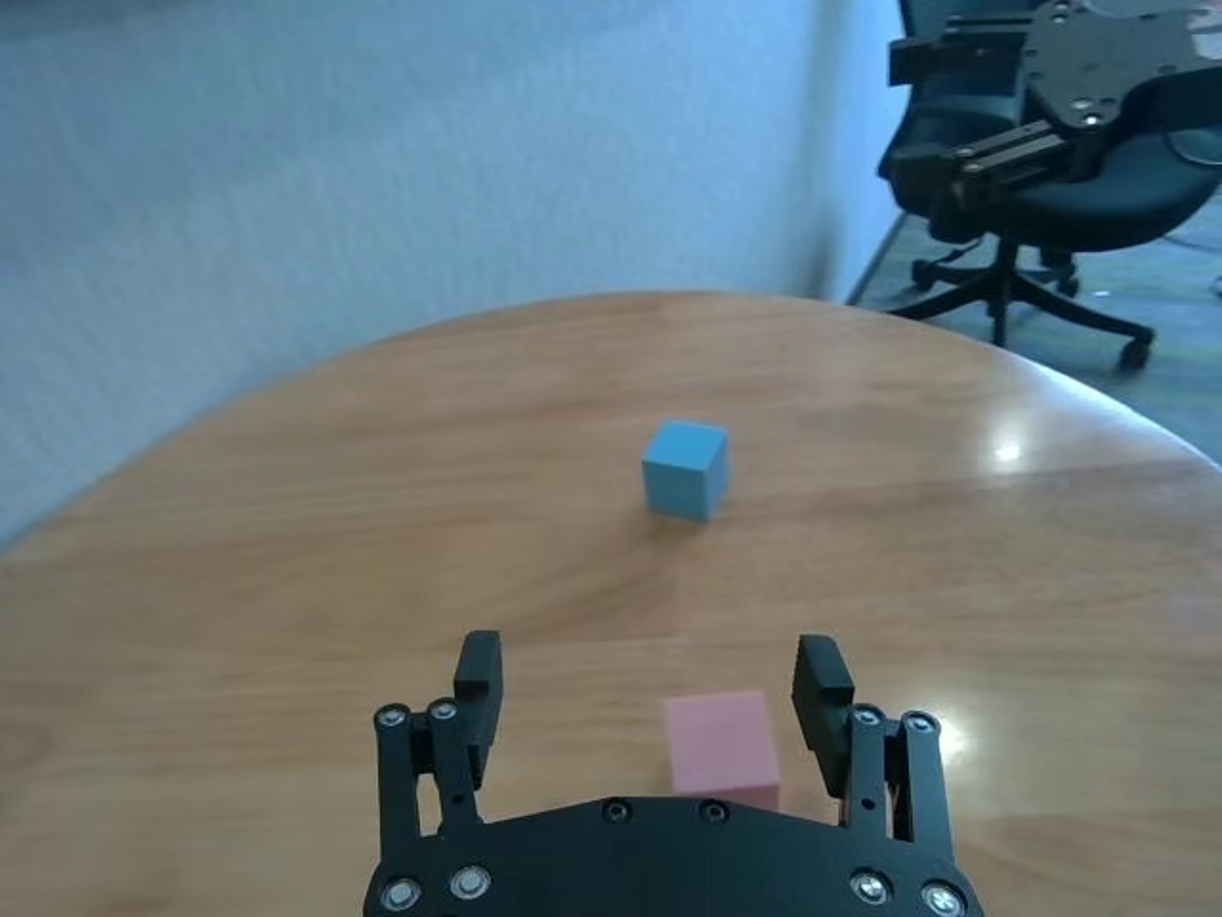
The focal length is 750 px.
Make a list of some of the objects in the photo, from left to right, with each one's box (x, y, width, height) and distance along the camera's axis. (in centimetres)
blue cube: [642, 420, 87, 102], 31.9 cm
pink cube: [666, 692, 115, 118], 21.4 cm
black office chair: [878, 0, 342, 371], 131.7 cm

